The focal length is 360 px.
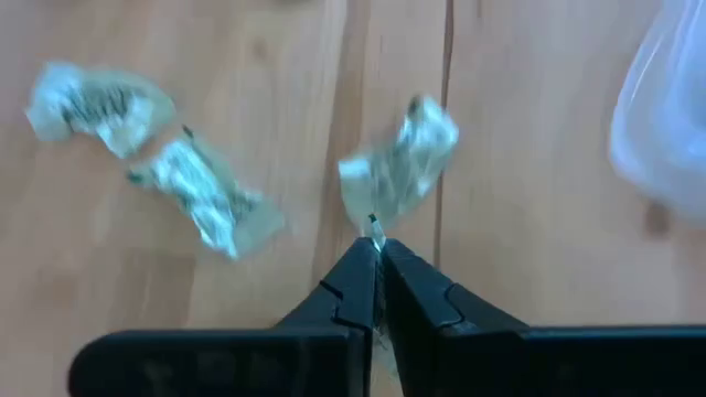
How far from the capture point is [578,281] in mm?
128

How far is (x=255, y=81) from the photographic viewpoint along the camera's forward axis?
0.149 meters

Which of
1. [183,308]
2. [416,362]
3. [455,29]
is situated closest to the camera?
[416,362]

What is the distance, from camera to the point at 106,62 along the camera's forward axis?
0.501 feet

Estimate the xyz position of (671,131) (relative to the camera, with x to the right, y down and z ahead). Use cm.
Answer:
(12.4, -2.5, 13.8)

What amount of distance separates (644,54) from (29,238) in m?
0.255

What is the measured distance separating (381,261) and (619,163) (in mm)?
108

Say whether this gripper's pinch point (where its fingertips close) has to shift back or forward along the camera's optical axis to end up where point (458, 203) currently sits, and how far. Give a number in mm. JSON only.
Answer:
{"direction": "forward", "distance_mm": 26}

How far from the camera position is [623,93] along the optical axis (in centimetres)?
14.2

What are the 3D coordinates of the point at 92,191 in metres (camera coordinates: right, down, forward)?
(-0.102, -0.002, 0.140)

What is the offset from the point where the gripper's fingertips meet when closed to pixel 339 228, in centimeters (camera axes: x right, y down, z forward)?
(-1.5, -0.6, 2.5)

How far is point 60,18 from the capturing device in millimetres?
158

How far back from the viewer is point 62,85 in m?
0.139

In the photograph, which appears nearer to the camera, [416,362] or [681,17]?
[416,362]

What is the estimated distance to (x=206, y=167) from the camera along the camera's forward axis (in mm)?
137

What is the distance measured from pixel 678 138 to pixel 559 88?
47mm

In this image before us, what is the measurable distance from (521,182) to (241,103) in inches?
4.53

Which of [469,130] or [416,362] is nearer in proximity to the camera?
[416,362]

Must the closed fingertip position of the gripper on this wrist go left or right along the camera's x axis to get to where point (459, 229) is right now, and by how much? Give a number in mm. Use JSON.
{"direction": "right", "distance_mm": 30}

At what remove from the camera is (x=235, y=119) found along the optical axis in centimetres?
14.5

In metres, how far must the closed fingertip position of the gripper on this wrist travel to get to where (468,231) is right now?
0.041

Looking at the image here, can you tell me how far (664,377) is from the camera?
0.121ft

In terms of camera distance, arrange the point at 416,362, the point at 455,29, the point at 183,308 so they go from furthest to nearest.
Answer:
the point at 455,29
the point at 183,308
the point at 416,362

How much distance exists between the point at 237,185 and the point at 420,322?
0.306 ft

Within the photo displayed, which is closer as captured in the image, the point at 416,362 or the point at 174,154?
the point at 416,362

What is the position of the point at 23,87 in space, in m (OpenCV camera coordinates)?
(-0.138, -0.046, 0.151)

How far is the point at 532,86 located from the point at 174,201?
0.478 feet
